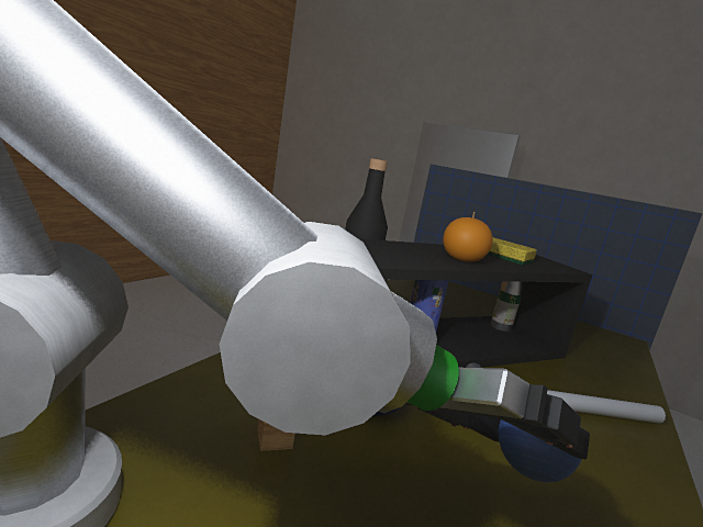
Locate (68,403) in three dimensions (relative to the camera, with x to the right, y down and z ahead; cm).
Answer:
(-19.9, 9.9, 30.4)

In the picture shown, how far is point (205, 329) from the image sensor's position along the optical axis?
2601mm

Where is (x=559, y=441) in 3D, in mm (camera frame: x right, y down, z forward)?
(150, 129, 311)

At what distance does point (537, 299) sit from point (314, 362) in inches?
29.49

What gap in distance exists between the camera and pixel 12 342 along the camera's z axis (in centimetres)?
24.4

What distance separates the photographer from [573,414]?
296 millimetres

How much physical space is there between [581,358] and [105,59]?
886 millimetres

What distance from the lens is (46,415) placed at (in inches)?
11.42

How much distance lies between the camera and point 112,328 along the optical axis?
33.2 cm

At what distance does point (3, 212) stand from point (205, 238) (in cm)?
14.0

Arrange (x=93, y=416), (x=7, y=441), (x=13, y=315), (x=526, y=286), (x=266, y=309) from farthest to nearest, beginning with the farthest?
(x=526, y=286) → (x=93, y=416) → (x=7, y=441) → (x=13, y=315) → (x=266, y=309)

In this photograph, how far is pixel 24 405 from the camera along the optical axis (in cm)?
25.5

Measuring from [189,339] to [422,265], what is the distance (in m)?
2.135

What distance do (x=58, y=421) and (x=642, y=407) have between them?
716mm

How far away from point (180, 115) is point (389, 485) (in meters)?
0.380

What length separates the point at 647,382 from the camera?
779 millimetres

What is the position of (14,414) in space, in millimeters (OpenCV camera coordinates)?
(-200, 90, 256)

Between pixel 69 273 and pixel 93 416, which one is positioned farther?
pixel 93 416

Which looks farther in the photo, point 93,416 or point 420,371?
point 93,416

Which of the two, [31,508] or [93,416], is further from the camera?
[93,416]

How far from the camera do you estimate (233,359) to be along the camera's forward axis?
22.0cm

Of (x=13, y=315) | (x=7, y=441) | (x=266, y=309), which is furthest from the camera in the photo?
(x=7, y=441)

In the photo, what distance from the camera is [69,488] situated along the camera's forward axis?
32.2 cm
